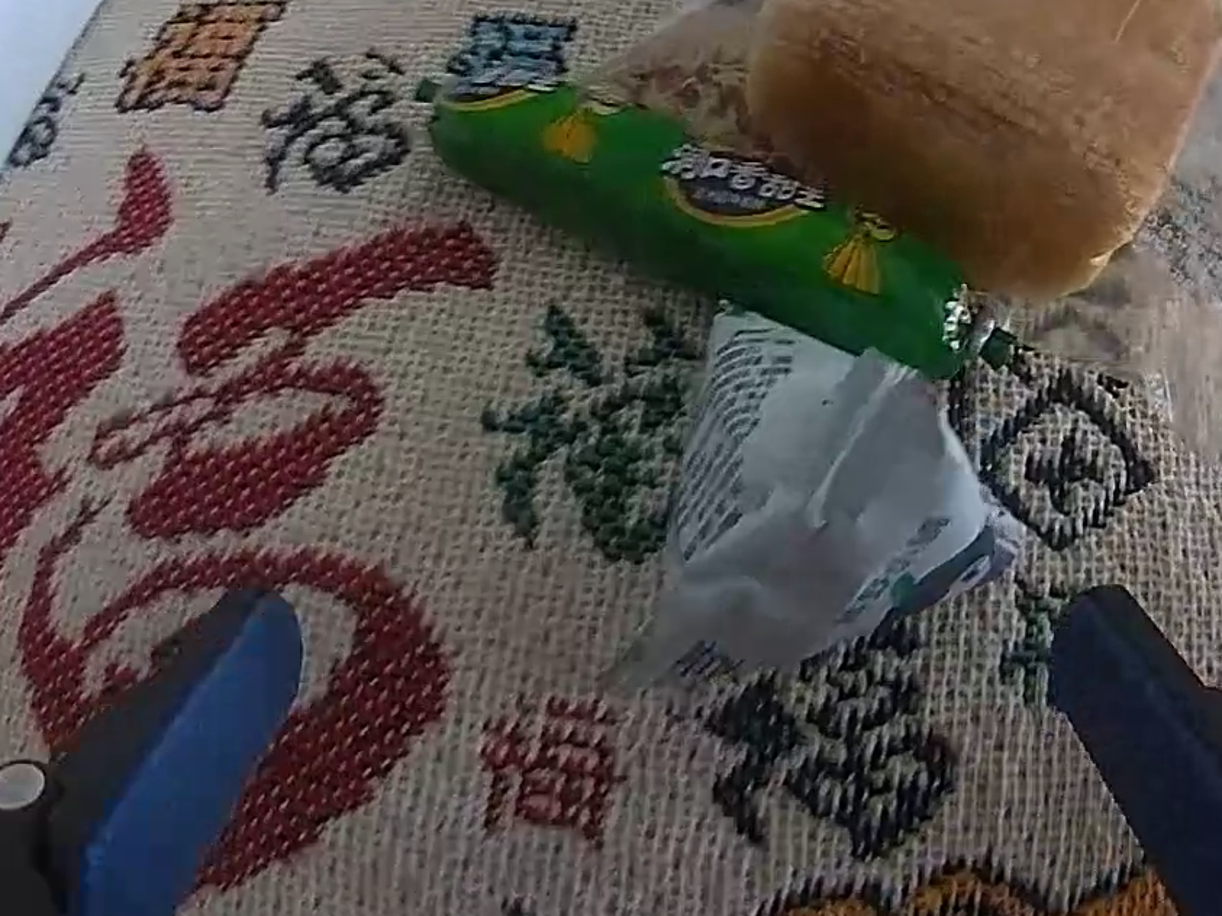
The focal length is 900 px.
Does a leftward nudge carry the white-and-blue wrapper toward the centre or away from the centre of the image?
toward the centre
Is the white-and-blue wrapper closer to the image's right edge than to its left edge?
yes
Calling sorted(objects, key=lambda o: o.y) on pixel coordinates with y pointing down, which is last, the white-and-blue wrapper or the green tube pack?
the white-and-blue wrapper
